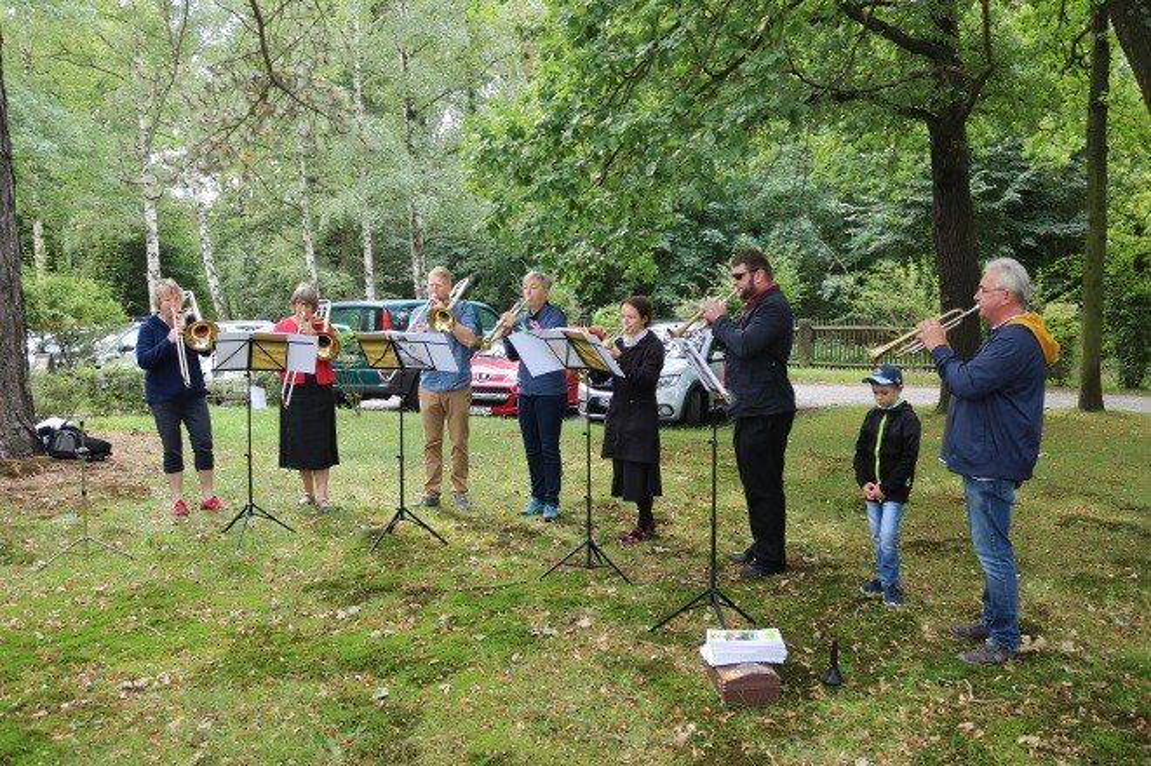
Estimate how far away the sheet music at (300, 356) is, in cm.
616.4
